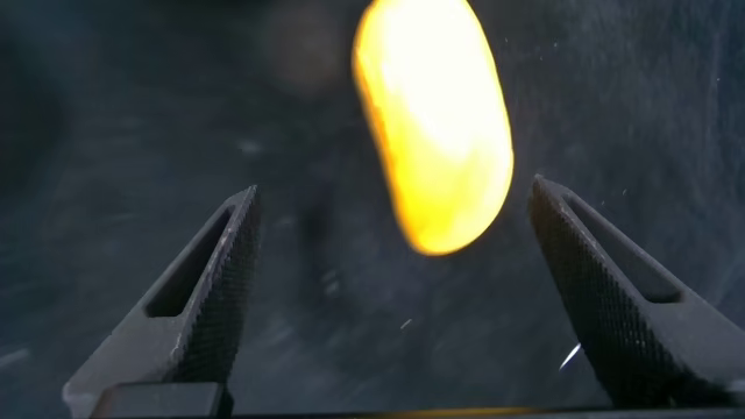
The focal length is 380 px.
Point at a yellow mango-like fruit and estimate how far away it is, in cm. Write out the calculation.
Location: (423, 62)
Endpoints: (374, 138), (502, 99)
Span in the image = √((502 - 374)² + (138 - 99)²) = 134 px
Real span ≈ 5.5 cm
Distance = focal length · real span / span in the image = 380 · 5.5 / 134 = 15.6 cm
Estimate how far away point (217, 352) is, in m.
0.082
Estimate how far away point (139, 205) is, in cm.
15.2
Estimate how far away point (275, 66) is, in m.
0.173
